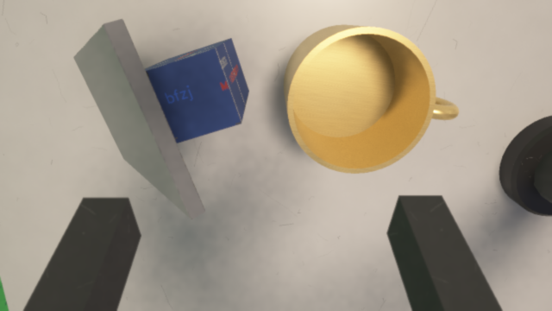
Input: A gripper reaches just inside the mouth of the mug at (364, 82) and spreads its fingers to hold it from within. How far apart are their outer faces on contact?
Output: 3.4 inches
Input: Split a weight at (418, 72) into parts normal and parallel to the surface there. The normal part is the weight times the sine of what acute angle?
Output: 0°
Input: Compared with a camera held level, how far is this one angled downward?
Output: 69°
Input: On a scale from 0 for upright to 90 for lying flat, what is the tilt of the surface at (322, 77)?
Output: 90°
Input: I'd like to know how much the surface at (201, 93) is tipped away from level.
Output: 0°
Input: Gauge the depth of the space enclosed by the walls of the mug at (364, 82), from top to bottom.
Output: 2.6 inches
